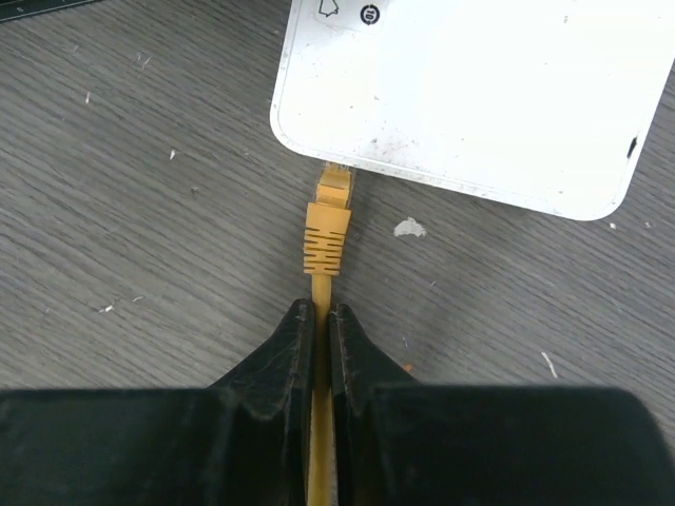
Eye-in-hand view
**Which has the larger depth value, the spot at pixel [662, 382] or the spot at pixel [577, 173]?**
spot at pixel [662, 382]

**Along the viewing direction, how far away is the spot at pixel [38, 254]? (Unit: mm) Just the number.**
151

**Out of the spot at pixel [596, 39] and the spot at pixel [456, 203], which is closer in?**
spot at pixel [596, 39]

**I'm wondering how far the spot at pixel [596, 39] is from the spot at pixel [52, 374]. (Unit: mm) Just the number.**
192

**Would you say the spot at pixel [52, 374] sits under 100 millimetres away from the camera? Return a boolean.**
False

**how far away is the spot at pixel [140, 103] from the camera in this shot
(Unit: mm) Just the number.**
151

